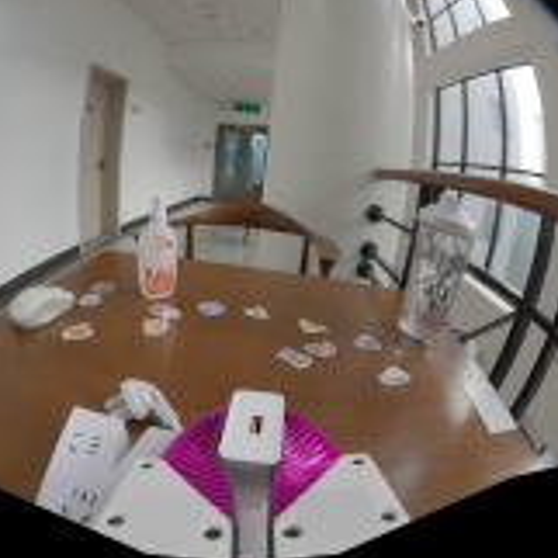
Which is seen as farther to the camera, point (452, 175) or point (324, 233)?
point (324, 233)

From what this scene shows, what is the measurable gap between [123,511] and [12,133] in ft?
8.518

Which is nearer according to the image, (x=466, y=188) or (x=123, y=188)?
(x=466, y=188)

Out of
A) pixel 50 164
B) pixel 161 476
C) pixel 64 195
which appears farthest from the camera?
pixel 64 195

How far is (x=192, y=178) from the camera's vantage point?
21.702 ft

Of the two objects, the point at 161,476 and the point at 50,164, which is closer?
the point at 161,476

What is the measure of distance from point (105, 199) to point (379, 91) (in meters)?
3.404

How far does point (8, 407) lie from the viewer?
16.6 centimetres

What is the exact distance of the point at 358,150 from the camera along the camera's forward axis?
1.300 meters

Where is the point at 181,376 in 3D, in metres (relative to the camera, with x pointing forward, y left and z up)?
(0.274, 0.093, -0.094)

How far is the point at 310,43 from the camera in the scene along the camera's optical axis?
1197 mm

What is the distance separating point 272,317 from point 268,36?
196.23 inches

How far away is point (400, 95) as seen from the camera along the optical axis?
1.292 metres

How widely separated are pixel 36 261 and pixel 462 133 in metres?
6.560

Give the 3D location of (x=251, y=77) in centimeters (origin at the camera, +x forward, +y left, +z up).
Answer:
(482.1, 40.5, 382.8)

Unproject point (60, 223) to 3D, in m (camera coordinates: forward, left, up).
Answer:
(2.325, 2.069, 0.564)

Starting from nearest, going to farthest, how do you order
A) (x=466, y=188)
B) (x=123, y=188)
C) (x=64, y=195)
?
(x=466, y=188) → (x=64, y=195) → (x=123, y=188)

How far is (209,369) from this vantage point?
0.293 metres

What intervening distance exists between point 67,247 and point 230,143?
554.3cm

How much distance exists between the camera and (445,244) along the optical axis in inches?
13.20

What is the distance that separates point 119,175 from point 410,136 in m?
3.284

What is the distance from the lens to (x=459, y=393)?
297 millimetres

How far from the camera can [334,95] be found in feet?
4.062
